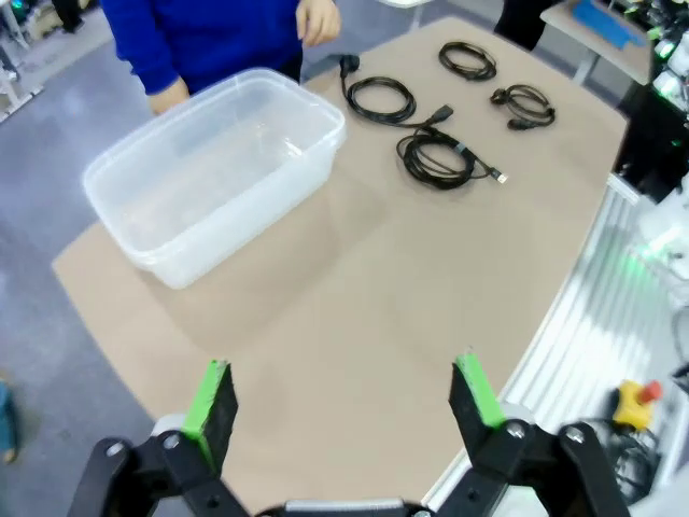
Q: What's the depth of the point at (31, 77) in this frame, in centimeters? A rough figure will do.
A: roughly 220 cm
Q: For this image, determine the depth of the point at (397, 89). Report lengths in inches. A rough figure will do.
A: roughly 29 in
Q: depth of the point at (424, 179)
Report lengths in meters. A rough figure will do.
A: roughly 0.59 m
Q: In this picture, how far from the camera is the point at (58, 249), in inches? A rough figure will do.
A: roughly 58 in
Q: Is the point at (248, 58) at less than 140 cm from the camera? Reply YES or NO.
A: YES
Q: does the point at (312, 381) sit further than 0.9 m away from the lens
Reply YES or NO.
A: NO
